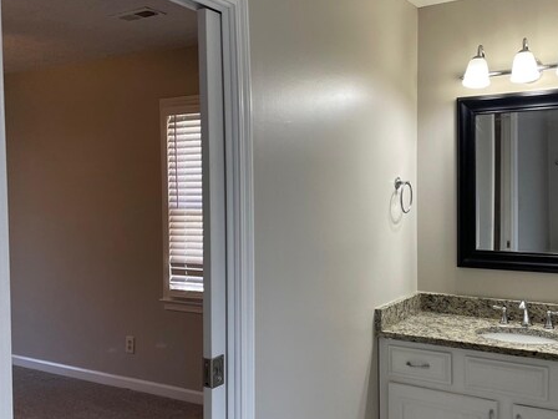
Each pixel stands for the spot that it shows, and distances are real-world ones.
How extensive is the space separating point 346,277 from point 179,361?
206 cm

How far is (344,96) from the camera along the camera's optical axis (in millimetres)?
2536

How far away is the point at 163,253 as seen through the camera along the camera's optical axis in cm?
427

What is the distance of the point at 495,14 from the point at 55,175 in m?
3.48

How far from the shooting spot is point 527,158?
295 cm

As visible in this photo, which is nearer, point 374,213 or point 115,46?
point 374,213

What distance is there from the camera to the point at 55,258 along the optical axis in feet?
15.9

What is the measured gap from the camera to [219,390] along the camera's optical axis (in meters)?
1.93

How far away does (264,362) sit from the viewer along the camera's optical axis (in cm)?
208

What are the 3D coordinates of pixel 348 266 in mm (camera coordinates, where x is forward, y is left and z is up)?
(2605, -305, -249)

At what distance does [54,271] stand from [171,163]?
1.46 metres

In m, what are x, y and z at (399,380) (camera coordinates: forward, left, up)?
(2.84, -0.58, -0.83)

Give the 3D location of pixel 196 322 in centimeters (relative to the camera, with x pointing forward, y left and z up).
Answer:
(415, 57, -78)

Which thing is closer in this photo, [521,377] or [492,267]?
[521,377]

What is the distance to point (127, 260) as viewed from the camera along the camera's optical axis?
14.6ft

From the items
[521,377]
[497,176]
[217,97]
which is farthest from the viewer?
[497,176]

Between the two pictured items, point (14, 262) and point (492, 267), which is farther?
point (14, 262)

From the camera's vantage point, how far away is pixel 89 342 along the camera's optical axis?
15.4 feet

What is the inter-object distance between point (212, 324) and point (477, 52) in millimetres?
2069

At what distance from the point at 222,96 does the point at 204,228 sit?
0.42 metres

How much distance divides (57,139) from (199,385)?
2.21 m

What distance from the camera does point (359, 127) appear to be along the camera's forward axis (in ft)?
8.73

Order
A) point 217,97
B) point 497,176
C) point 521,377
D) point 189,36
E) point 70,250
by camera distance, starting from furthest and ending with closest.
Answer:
1. point 70,250
2. point 189,36
3. point 497,176
4. point 521,377
5. point 217,97
